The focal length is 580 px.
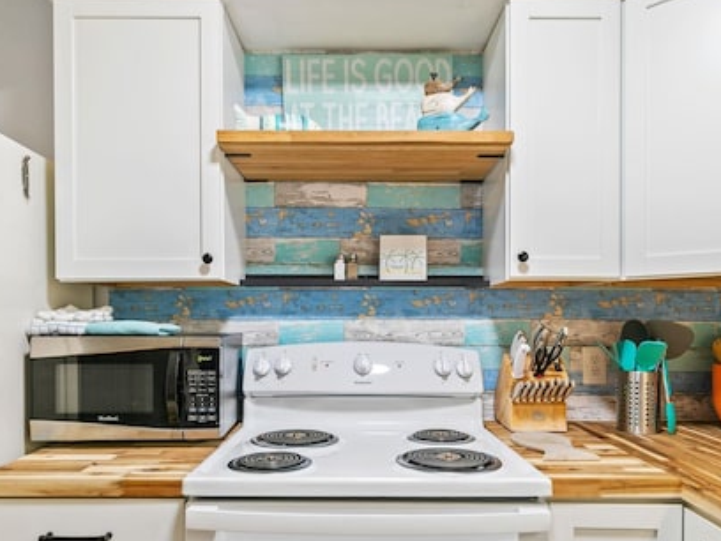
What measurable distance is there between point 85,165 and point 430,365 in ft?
3.96

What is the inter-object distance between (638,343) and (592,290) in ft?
0.75

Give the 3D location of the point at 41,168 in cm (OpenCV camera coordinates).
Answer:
(-93, -29, 170)

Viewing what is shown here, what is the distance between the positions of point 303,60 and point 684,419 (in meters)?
1.82

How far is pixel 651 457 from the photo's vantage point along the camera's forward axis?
1.48 metres

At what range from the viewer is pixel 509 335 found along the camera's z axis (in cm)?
202

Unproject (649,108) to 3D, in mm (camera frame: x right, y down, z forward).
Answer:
(799, -444, 1641)

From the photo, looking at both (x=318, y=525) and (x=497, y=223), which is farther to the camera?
(x=497, y=223)

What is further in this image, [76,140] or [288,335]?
[288,335]

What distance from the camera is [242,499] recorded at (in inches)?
50.6

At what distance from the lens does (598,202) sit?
1.69 meters

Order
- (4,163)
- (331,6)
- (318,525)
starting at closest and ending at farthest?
(318,525), (4,163), (331,6)

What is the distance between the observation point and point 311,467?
1.37 metres

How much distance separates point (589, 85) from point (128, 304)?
164 centimetres

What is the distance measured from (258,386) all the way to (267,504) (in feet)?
2.01

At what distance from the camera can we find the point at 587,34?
171cm

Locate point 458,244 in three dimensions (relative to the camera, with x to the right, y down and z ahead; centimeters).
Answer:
(35, -9, 206)

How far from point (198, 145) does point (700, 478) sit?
1.53m

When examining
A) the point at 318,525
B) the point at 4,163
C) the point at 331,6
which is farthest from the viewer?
the point at 331,6

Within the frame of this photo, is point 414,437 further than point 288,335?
No

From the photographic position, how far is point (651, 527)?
4.24 feet

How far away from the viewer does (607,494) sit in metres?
1.29

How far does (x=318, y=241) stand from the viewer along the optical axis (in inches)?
80.8
